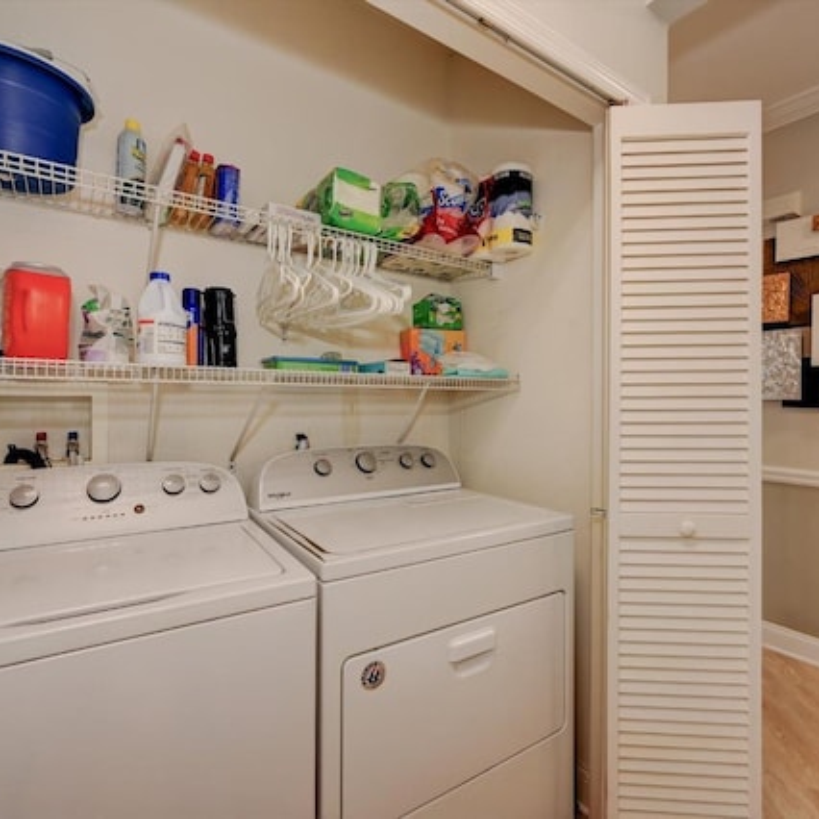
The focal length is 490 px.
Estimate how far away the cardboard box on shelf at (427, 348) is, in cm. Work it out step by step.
Edge pixels: (398, 349), (463, 349)
Physical span ~ 24.8 cm
Span in the image = 463 - 398 = 65 px
Distance from the camera = focal length * physical span / span in the image = 490 * 24.8 / 65 = 187.0 cm
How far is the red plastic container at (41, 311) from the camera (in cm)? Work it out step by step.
Edge pixels: (37, 264), (37, 360)
Physical span ~ 22.5 cm
Span in the image = 360 - 264 = 96 px
Distance from the camera = focal length * physical span / span in the image = 490 * 22.5 / 96 = 114.8 cm
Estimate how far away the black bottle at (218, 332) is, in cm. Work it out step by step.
Edge pixels: (219, 286), (221, 367)
Physical span ~ 24.1 cm
Span in the image = sqrt((221 - 219)**2 + (367 - 286)**2) = 81 px
Distance from the camera = focal length * physical span / span in the image = 490 * 24.1 / 81 = 145.8 cm
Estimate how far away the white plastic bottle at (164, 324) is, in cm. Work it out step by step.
Edge pixels: (161, 270), (161, 366)
Physical span ~ 24.0 cm
Span in the image = 366 - 270 = 96 px
Distance from the camera = focal length * physical span / span in the image = 490 * 24.0 / 96 = 122.5 cm
